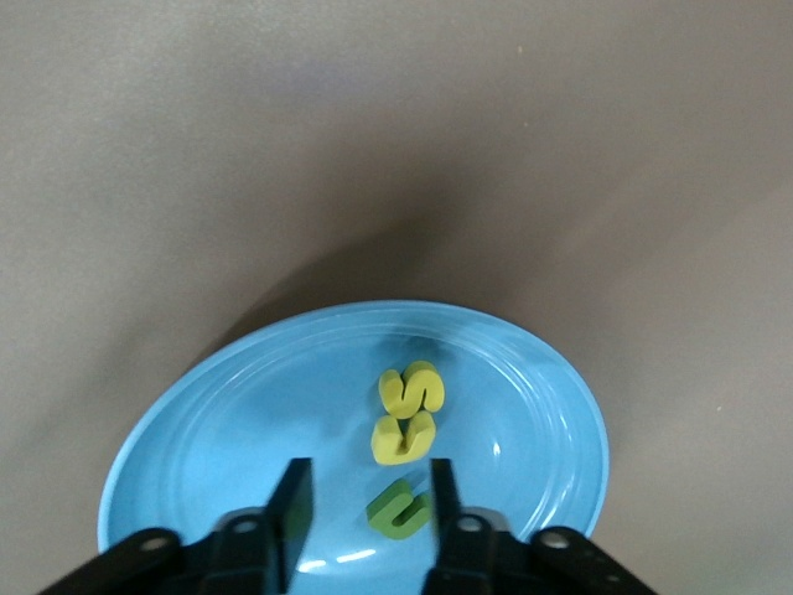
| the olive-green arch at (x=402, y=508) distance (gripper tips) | 5.0 centimetres. |
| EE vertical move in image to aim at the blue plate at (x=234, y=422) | Up. |
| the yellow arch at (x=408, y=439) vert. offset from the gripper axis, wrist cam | 0.7 centimetres up. |
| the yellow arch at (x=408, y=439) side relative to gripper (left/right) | Right. |
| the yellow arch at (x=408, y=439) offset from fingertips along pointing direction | 2.4 centimetres. |
